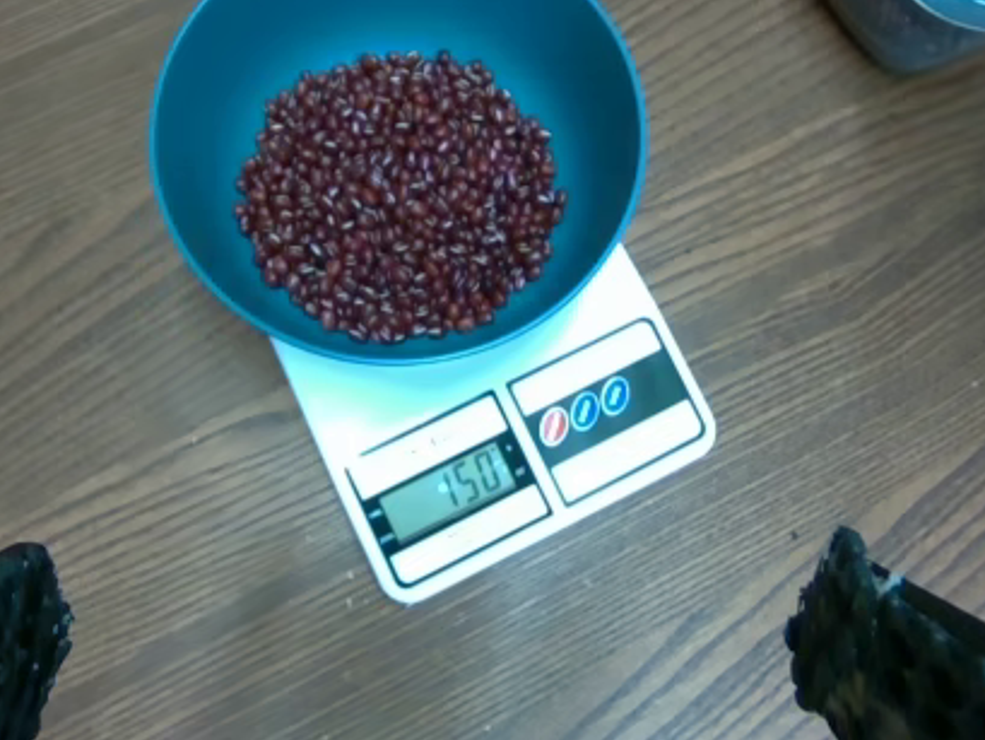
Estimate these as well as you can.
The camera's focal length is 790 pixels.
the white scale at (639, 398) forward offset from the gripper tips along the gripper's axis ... 20.8 centimeters.
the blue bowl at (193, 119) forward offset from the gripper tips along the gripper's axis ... 21.8 centimeters.
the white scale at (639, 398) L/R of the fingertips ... Right.
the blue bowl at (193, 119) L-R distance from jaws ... 9.2 centimeters to the left.
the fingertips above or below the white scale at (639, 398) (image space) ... Below.
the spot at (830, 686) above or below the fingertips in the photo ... Below.
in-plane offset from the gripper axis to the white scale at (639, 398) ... 8.1 centimeters to the right / 10.4 centimeters down.
